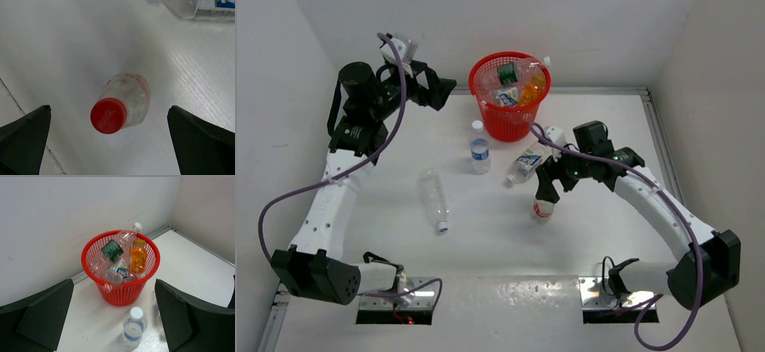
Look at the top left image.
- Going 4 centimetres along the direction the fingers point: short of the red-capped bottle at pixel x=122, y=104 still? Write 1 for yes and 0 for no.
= 0
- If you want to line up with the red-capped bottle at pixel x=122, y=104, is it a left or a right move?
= right
